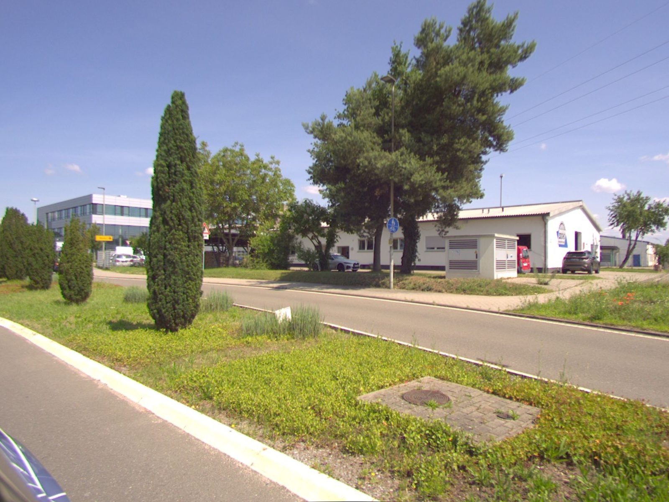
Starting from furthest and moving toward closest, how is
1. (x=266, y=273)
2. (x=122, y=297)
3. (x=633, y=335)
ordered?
(x=266, y=273)
(x=122, y=297)
(x=633, y=335)

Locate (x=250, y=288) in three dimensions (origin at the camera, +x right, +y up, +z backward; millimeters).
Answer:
(-3838, -1666, -19401)

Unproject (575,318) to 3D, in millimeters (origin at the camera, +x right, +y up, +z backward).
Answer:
(5139, -1400, -8670)

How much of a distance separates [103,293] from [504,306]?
14.7m

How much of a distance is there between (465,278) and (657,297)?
23.3ft

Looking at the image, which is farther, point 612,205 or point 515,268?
point 612,205

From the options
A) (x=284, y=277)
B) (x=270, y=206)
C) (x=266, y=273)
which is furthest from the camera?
(x=270, y=206)

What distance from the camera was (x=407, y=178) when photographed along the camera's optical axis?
15477 mm

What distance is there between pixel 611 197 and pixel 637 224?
3420mm

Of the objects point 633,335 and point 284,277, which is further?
point 284,277

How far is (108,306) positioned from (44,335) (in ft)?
14.9

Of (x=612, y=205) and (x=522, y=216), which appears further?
(x=612, y=205)

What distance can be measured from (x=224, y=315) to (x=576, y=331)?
26.2 feet

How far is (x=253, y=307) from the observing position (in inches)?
491

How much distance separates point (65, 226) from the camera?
12542mm

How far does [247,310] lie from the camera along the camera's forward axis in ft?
38.0

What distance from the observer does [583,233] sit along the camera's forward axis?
3739cm

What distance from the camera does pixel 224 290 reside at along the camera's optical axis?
36.8 ft

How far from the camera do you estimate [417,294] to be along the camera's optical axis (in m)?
14.5

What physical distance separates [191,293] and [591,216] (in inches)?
1667

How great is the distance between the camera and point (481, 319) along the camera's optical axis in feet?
30.4

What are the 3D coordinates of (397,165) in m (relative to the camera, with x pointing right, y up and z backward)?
(2.31, 2.99, -14.98)

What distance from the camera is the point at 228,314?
1051cm
